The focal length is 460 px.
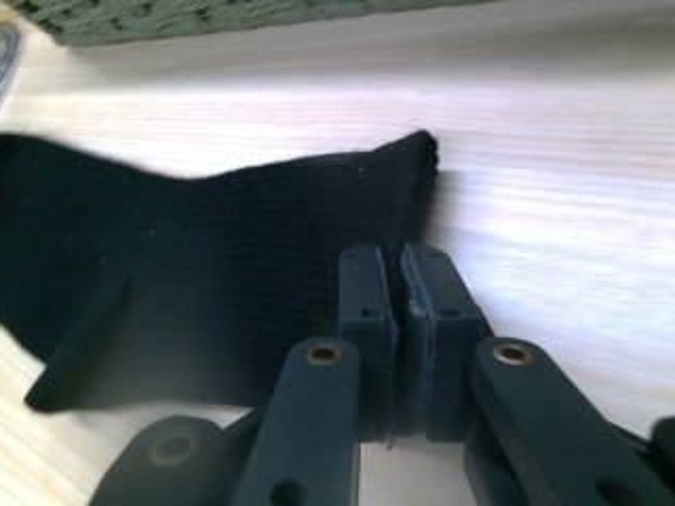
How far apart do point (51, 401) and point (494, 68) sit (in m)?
0.172

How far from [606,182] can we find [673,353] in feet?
0.131

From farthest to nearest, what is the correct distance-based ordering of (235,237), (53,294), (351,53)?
(53,294), (351,53), (235,237)

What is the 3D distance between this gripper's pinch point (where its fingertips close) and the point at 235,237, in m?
0.046

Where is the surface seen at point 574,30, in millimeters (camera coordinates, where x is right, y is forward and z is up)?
(63, 119, 59)

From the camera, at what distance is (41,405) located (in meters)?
0.154

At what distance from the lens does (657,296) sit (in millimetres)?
93

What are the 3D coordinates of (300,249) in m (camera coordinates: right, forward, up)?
(-0.009, 0.113, 0.001)

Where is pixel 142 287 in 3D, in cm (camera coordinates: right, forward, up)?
(-6.5, 15.4, -1.2)

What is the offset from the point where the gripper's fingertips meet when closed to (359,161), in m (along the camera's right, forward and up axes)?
(-0.006, 0.004, 0.029)

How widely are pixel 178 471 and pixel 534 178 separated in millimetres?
100

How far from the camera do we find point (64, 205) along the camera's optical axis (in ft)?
0.640

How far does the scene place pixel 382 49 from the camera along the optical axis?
0.486ft

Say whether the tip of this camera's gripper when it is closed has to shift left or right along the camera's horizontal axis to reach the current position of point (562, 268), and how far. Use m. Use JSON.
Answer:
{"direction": "right", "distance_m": 0.040}

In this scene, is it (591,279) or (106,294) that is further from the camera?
(106,294)

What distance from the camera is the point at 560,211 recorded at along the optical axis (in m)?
0.107

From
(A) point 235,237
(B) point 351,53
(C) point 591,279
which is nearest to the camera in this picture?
(C) point 591,279

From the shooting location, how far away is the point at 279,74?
0.166 m

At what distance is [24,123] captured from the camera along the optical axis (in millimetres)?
245

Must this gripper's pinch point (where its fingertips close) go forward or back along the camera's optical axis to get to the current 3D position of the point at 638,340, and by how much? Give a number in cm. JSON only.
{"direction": "back", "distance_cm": 2.0}

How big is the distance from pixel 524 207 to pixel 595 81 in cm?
3.8

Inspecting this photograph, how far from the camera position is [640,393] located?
89 mm

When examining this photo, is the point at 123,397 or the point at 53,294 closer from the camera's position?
the point at 123,397

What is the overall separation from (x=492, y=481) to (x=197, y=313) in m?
0.089

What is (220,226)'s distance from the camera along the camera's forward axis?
0.138 meters

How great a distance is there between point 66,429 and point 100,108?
141 mm
